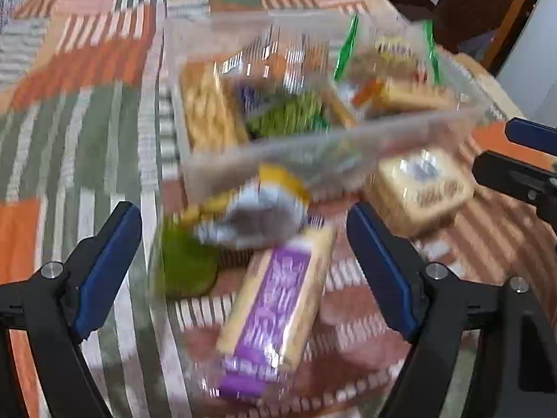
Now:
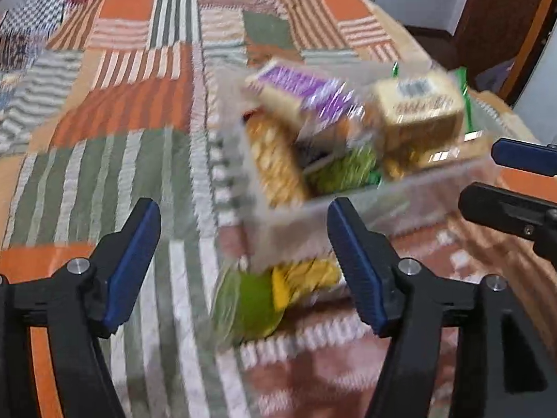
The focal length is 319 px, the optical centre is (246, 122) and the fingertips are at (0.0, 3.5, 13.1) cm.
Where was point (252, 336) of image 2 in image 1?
[186, 294]
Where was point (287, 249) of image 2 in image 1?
[220, 195]
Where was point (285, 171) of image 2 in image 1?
[220, 116]
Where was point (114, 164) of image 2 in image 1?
[65, 121]
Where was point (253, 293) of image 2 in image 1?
[190, 248]
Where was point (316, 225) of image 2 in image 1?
[252, 172]
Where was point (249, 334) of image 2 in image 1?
[182, 291]
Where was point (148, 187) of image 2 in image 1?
[93, 141]
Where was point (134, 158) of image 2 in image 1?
[82, 113]
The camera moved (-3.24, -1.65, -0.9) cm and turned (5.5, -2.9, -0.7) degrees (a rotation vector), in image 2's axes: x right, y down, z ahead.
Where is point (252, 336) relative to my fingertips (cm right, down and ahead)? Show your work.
Same point in image 1: (186, 294)
Lens distortion: too large to triangulate
Depth ≈ 16.7 cm
Right of the camera ≈ 0.4 cm
Down from the camera ≈ 13.4 cm
Offset = (right, down, depth) − fingertips = (0.4, 13.4, 16.7) − (0.0, 3.5, 13.1) = (0.4, 9.9, 3.6) cm
Between the fingers? no
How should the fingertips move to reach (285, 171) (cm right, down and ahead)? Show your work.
Same point in image 1: (220, 116)
Lens distortion: small
Without the rotation = (220, 116) rotated by (-5.5, 2.9, 0.7) degrees = (236, 146)
Disparity in x = 236 − 285 = -49 px
Pixels from centre = 236 − 246 = -10 px
Depth = (focal length × move right − pixels from centre × move ahead) / disparity = (319 × (-3.24) − (-10) × (-0.9)) / (-49) = (-1033.56 − 9) / (-49) = -1042.56 / (-49) = 21.3 cm
Right of the camera = (x − centre x) × depth / focal length = (285 − 246) × 21.3 / 319 = 2.6 cm
Down from the camera = (y − centre y) × depth / focal length = (171 − 122) × 21.3 / 319 = 3.3 cm
Offset = (right, down, depth) − fingertips = (2.6, 3.3, 21.3) − (0.0, 3.5, 13.1) = (2.6, -0.2, 8.2) cm
Between the fingers? no
